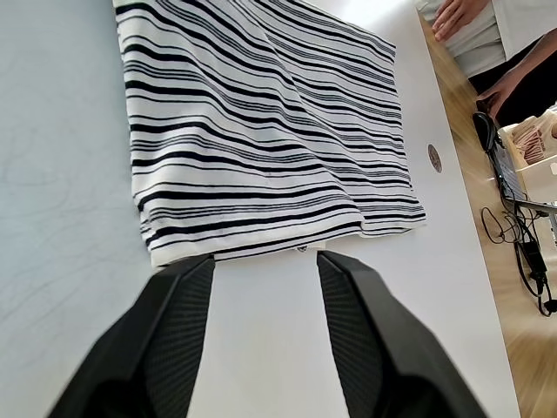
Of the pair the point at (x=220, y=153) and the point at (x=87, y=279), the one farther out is the point at (x=220, y=153).
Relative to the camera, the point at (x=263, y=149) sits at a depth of 19.7 cm.
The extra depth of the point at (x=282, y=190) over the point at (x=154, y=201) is 5.8 cm.
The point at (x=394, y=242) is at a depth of 28.8 cm.
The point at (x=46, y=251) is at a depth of 11.6 cm.
